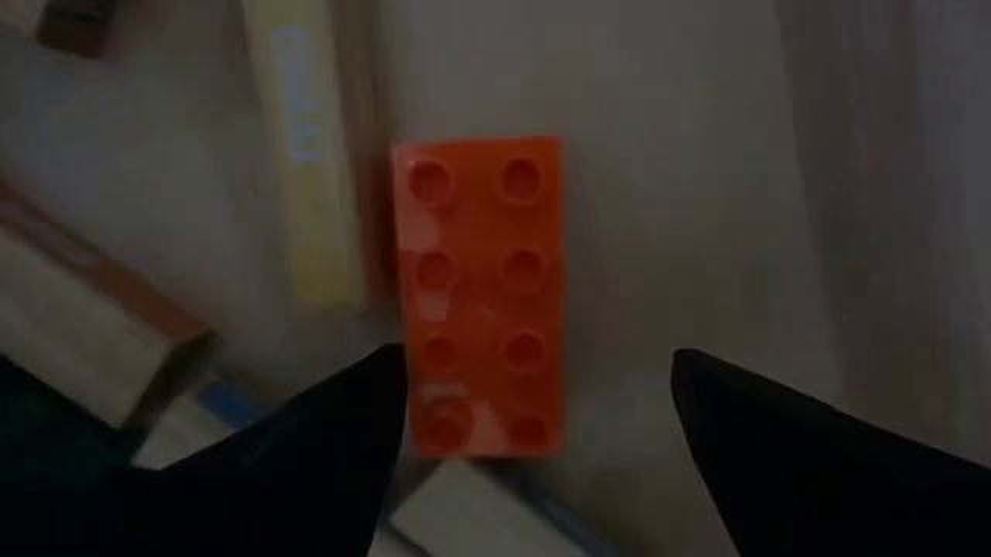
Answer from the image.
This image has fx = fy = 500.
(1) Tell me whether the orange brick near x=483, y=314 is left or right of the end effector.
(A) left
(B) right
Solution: (A)
